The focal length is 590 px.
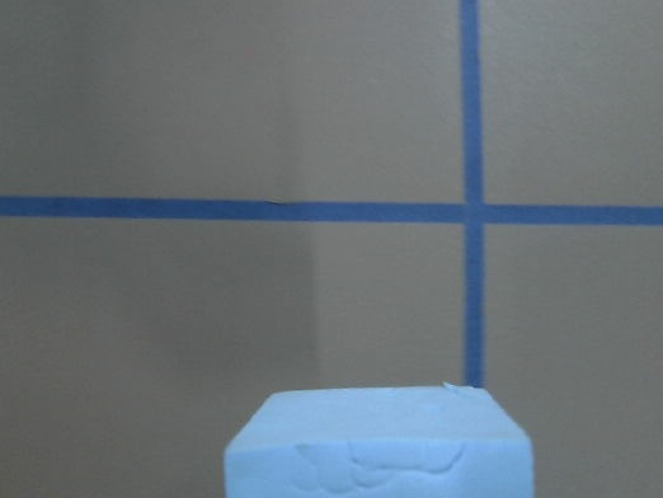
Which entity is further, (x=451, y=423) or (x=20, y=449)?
(x=20, y=449)

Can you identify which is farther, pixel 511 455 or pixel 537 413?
pixel 537 413

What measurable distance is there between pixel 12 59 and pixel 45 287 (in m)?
0.11

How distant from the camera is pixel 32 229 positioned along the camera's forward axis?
0.884 feet

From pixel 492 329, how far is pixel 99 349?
0.18m

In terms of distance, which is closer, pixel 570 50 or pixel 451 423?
pixel 451 423

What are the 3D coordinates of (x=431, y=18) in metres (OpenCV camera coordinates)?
(0.048, -0.112, 0.284)

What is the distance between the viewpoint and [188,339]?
269 mm

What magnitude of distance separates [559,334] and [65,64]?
26.5 cm

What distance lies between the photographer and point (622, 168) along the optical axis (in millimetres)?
284

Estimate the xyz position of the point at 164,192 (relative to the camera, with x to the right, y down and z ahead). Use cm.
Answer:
(-7.7, -2.6, 27.3)

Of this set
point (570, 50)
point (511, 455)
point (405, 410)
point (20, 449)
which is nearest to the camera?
point (511, 455)

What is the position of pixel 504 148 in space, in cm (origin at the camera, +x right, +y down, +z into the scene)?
(8.3, -4.9, 28.2)

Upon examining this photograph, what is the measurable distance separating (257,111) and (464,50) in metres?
0.10

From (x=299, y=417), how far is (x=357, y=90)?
0.17 meters

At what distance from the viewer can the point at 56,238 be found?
0.884 ft

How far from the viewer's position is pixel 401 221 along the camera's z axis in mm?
276

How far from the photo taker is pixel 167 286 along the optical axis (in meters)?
0.27

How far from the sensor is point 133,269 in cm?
27.1

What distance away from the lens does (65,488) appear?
26.3cm

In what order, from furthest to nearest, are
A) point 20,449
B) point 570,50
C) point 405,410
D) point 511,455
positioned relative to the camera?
point 570,50 > point 20,449 > point 405,410 > point 511,455

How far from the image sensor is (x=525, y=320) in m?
0.28

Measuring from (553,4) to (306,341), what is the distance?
0.668 ft
